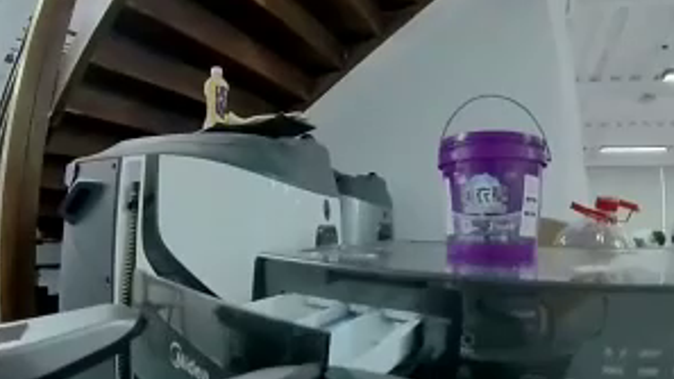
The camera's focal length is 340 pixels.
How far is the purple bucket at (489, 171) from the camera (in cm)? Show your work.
Physical size ≈ 13.5 cm
Edge pixels: (445, 180), (541, 180)
Size in the image = 541 - 445 = 96 px
Depth = focal length × physical size / size in the image = 340 × 13.5 / 96 = 47.8 cm
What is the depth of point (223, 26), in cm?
139.8
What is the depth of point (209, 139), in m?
0.672
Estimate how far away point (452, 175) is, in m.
0.485
